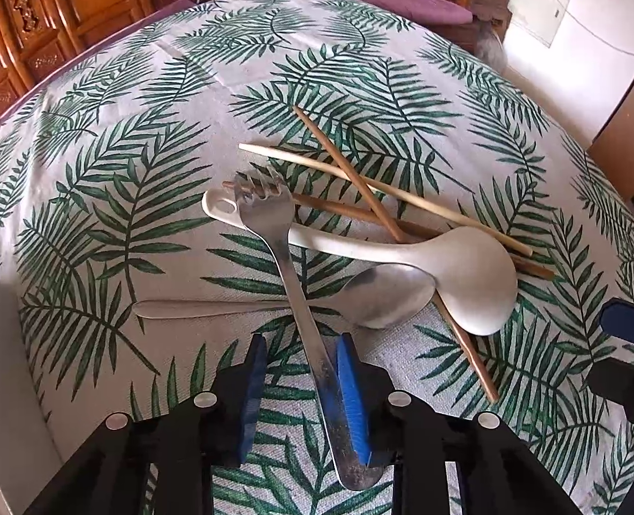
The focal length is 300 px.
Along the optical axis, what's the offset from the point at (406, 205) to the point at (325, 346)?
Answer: About -0.034 meters
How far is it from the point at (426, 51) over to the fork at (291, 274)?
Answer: About 0.300 meters
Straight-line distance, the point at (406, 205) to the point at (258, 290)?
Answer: About 0.092 meters
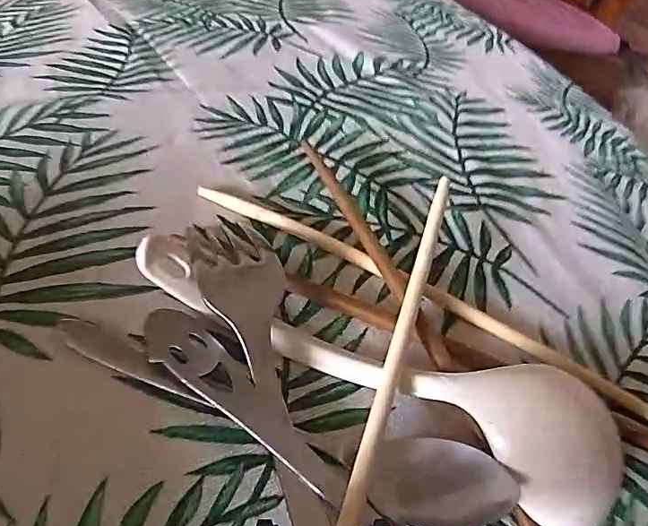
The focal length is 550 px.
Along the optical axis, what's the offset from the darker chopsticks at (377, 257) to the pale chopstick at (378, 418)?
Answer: About -0.046 meters
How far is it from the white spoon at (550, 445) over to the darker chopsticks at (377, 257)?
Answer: About 0.084 meters
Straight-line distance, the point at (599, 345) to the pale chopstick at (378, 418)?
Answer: About 0.109 meters
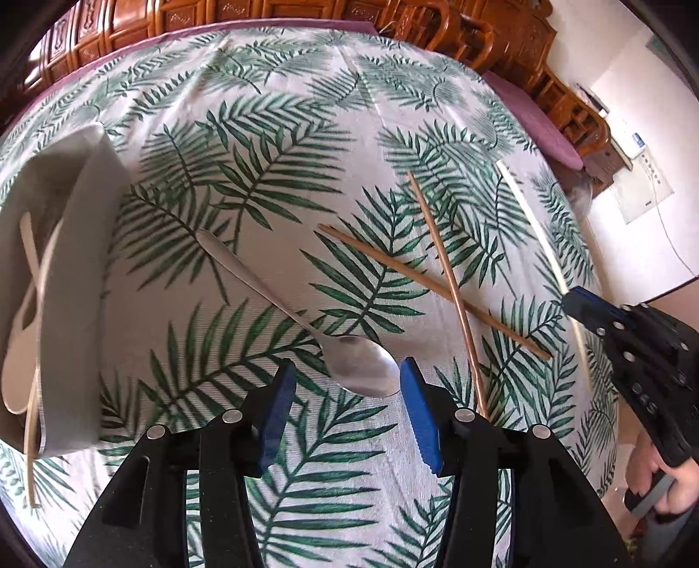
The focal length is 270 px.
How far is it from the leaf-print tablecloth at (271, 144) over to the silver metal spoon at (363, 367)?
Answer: About 0.170 meters
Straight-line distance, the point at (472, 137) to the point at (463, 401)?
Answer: About 0.276 meters
